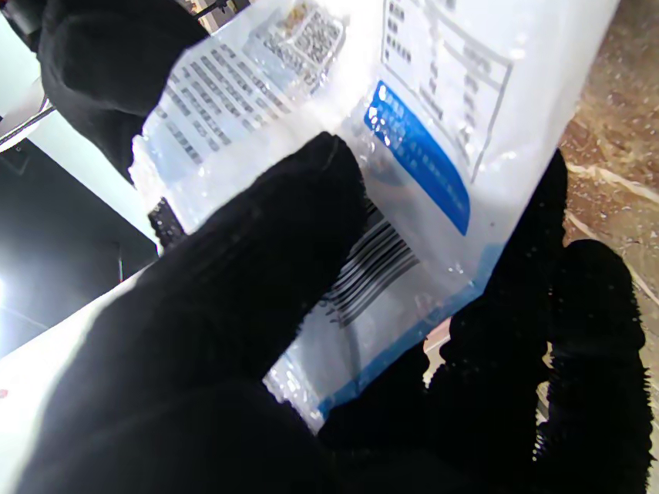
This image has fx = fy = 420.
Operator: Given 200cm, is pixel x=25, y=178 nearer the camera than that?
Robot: no
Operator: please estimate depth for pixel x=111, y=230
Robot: approx. 347.1cm
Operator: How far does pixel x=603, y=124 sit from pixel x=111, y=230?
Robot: approx. 383.2cm
